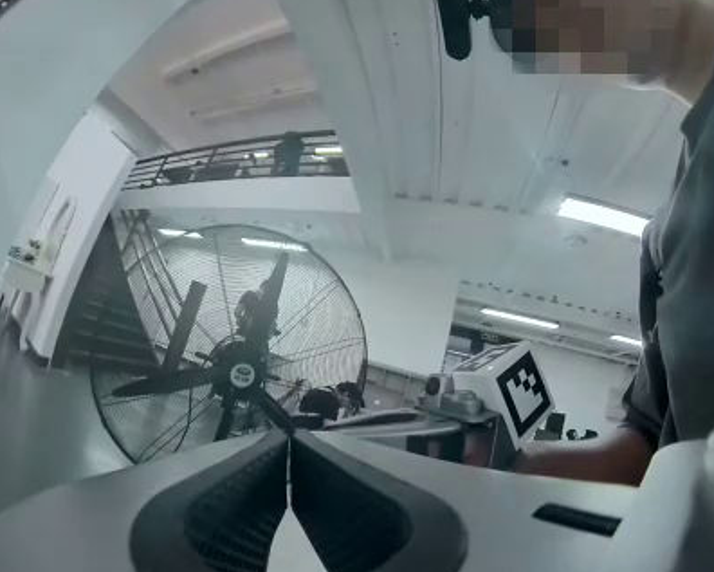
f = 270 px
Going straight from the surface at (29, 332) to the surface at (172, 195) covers 2770 mm.
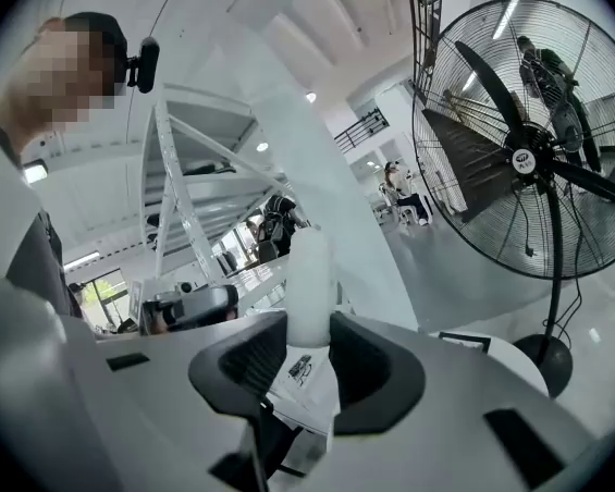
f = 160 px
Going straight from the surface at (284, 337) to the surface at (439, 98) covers 5375 mm.
